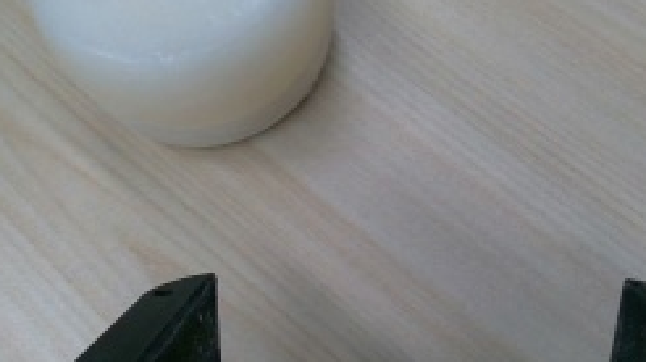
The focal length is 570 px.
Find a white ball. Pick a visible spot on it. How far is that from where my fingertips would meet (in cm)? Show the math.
Where the fingertips would meet: at (403, 311), depth ≈ 11.2 cm
White ball: at (187, 35), depth ≈ 11.3 cm
Forward = object depth − fingertip depth = 11.3 − 11.2 = 0.1 cm
Right of the fingertips ≈ -4.3 cm
Down from the fingertips ≈ -5.5 cm
Straight-line distance = √(forward² + right² + down²) = √(0.1² + (-4.3)² + (-5.5)²) = 7.0 cm
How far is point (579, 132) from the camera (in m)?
0.14
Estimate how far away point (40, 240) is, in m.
0.14
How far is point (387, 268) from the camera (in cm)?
13.8
